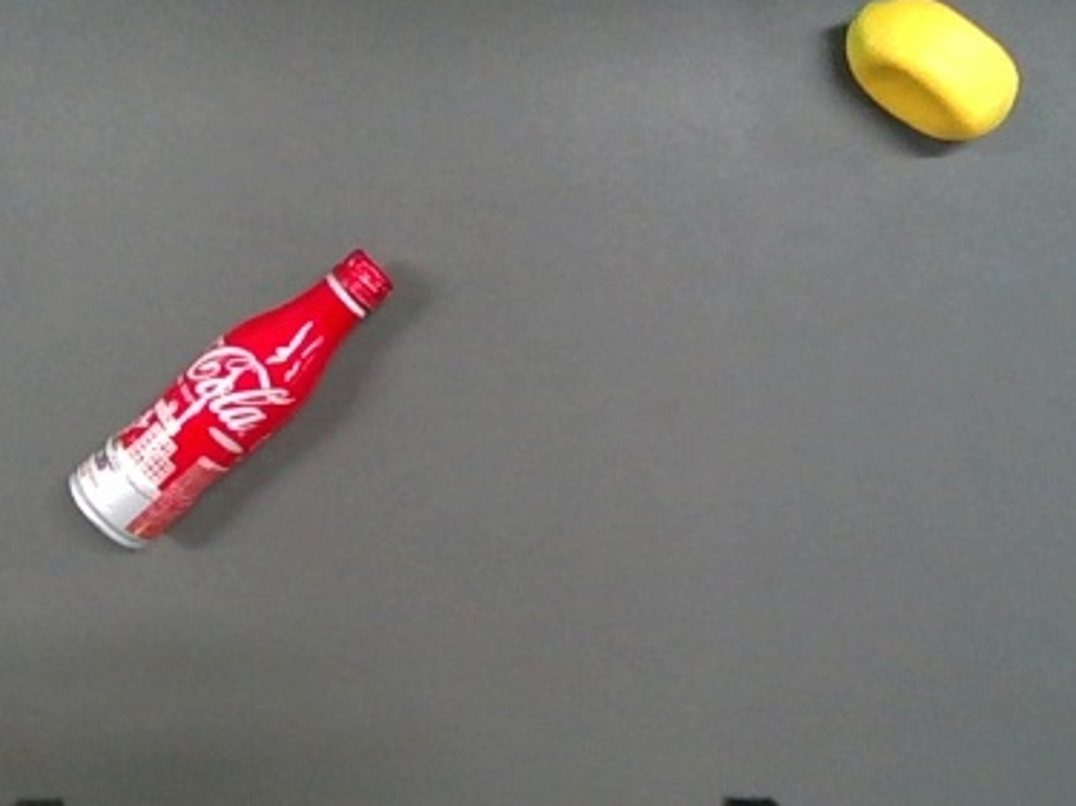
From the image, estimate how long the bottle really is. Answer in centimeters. 18.8
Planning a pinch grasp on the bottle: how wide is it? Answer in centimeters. 4.9
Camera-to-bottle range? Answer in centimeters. 52.5
